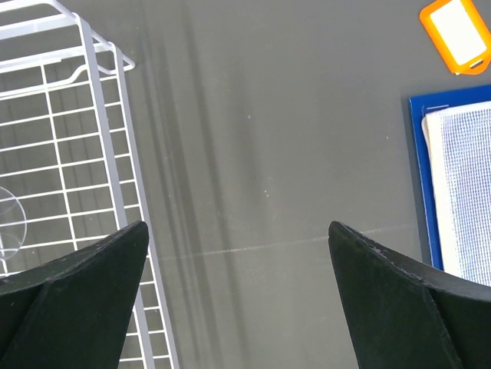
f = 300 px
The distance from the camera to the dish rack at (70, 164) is 13.7 inches.
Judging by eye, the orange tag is 12.0 inches from the camera.
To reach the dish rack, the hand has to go left.
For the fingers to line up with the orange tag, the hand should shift 8.7 inches right.
